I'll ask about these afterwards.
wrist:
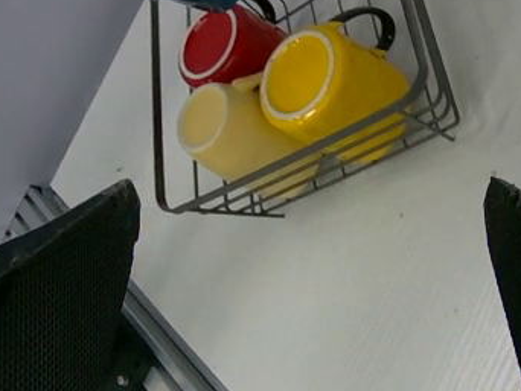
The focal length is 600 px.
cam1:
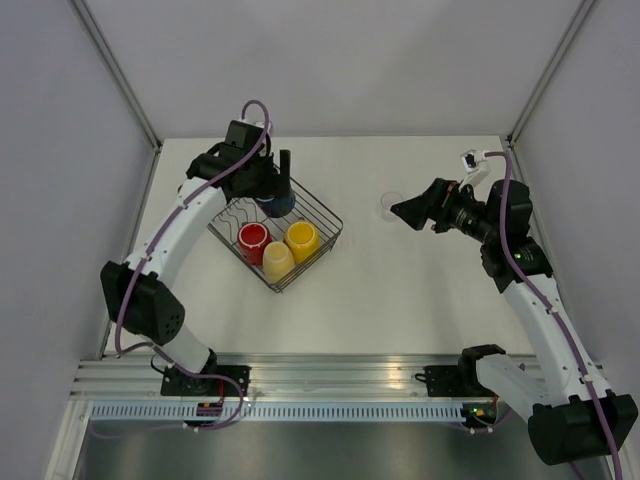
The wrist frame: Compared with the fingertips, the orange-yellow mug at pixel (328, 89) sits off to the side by 1.1cm right.
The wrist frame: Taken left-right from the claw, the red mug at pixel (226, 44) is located 7.2cm left.
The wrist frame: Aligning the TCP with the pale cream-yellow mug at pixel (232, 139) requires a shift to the left.
